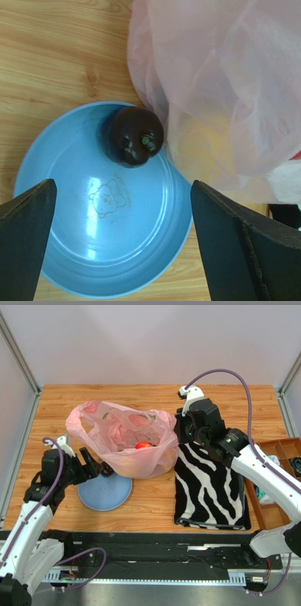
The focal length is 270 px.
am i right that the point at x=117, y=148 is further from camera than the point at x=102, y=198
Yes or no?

no

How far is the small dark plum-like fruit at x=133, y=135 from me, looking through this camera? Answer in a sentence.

The camera sees the small dark plum-like fruit at x=133, y=135 at a depth of 25.3 centimetres.

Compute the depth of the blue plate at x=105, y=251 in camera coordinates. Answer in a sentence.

The depth at the blue plate at x=105, y=251 is 29.0 centimetres.

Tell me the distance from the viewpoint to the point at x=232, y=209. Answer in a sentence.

The point at x=232, y=209 appears at a camera distance of 10.5 centimetres.

